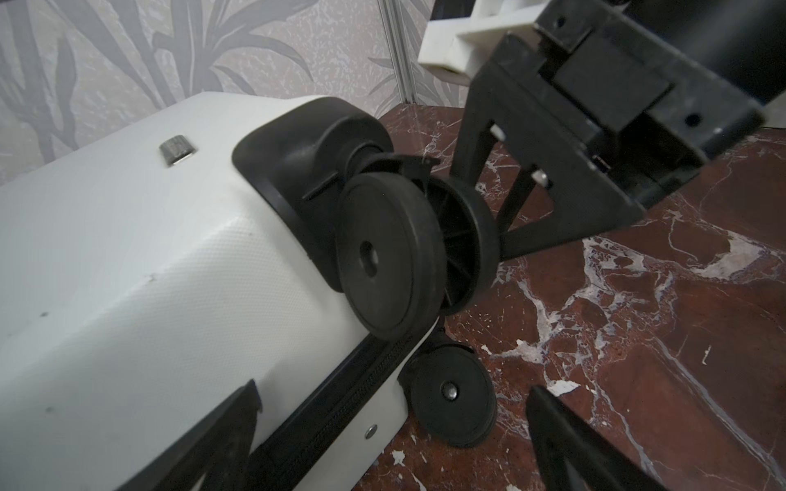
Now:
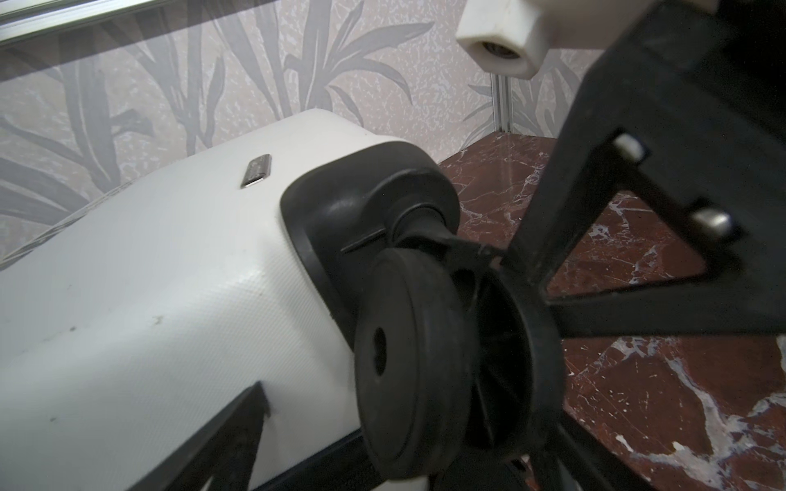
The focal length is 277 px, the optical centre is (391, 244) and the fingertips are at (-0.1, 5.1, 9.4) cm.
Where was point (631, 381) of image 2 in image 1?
[494, 304]
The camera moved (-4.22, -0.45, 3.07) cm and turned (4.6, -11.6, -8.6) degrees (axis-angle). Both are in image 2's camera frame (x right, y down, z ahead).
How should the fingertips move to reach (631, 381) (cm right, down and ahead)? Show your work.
Same point in image 1: (494, 304)
Lens distortion: small
Corrected for the turn = (494, 304) rotated by (-4.6, 11.6, 8.6) degrees = (554, 357)
Shift in x = 554 − 631 = -77 px
Pixels from centre = 554 − 391 = 163 px
Depth = (focal length × move right − pixels from centre × move ahead) ÷ shift = (277 × (-4.22) − 163 × 3.07) ÷ (-77) = (-1168.94 − 500.41) ÷ (-77) = -1669.35 ÷ (-77) = 21.7 cm
Right of the camera ≈ 18.9 cm
Down from the camera ≈ 10.1 cm
Offset = (right, down, depth) − fingertips = (18.9, 10.1, 21.7) − (-0.1, 5.1, 9.4) = (19.0, 5.0, 12.3) cm
Would the fingertips close on that exact spot? no
